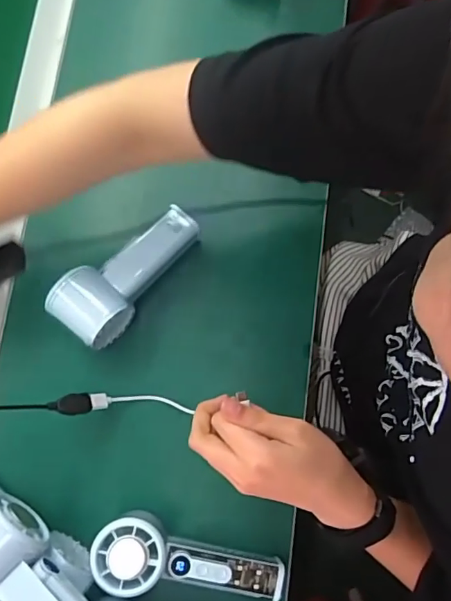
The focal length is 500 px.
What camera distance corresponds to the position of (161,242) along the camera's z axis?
47.4cm

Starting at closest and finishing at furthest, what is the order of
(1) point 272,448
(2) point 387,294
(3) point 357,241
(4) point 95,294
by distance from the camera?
(1) point 272,448
(4) point 95,294
(2) point 387,294
(3) point 357,241

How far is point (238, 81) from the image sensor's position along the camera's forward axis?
332 millimetres

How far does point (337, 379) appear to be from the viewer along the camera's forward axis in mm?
575

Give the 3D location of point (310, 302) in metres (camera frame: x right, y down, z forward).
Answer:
(0.085, 0.003, 0.492)

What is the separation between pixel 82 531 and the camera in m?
0.425

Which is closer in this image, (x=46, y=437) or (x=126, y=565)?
(x=126, y=565)

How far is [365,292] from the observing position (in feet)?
1.912

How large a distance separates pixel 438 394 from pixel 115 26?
67.7 centimetres

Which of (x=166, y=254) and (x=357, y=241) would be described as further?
(x=357, y=241)

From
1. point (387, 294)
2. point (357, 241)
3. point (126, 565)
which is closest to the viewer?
point (126, 565)

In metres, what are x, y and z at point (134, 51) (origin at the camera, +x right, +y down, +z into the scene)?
(-0.132, -0.363, 0.777)

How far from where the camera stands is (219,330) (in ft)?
1.606

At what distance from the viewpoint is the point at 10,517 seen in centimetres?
35.5

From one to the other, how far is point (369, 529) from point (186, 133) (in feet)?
1.049

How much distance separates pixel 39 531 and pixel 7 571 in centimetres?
3.4

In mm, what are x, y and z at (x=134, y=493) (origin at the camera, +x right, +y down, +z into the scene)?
(-84, 178, 447)

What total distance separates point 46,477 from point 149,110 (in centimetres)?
32.1

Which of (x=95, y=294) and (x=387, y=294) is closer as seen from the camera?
(x=95, y=294)

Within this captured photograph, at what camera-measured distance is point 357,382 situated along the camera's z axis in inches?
21.99

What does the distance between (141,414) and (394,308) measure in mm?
300

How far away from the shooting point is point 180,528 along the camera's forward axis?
432 millimetres

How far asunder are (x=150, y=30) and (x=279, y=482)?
2.191 ft
